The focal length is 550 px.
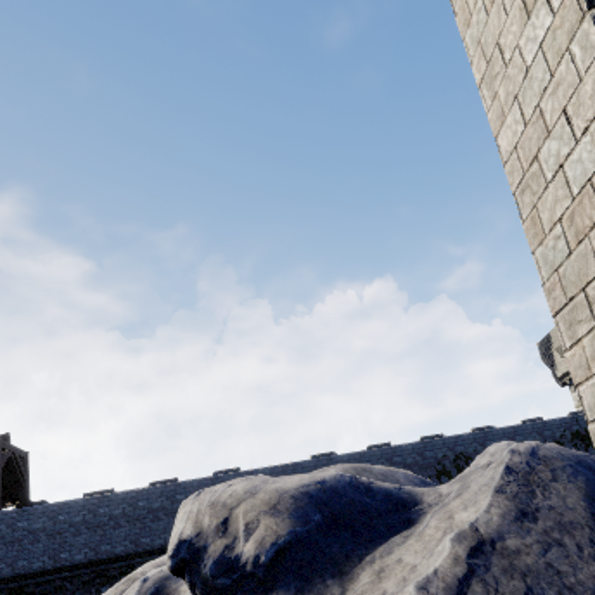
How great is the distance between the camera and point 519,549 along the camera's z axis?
2976 millimetres

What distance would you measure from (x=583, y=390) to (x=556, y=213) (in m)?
0.85

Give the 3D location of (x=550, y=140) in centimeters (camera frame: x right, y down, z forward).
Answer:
(121, -72, 260)

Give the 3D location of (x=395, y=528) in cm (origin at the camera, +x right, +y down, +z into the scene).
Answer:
(75, 177, 395)

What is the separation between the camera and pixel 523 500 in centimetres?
349

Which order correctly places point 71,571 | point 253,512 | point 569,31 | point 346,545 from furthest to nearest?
1. point 71,571
2. point 253,512
3. point 346,545
4. point 569,31

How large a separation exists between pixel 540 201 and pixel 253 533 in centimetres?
277

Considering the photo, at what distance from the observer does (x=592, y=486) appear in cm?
377

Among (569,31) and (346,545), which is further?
(346,545)

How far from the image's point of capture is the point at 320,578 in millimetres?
3282

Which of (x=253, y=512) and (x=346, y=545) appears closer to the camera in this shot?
(x=346, y=545)

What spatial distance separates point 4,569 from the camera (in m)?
21.8

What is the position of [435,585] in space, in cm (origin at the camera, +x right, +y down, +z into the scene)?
(73, 154, 267)

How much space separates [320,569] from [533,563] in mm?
1335

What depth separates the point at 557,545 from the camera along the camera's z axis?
301 cm

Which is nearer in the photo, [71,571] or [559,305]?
[559,305]

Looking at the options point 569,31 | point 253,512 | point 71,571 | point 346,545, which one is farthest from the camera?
point 71,571

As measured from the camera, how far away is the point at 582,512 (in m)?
3.37

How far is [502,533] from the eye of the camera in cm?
312

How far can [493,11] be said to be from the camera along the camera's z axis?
3.10m

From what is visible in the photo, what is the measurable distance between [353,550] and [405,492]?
1295 millimetres

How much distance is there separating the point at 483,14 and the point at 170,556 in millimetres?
3860

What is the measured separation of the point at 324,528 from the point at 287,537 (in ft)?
1.25
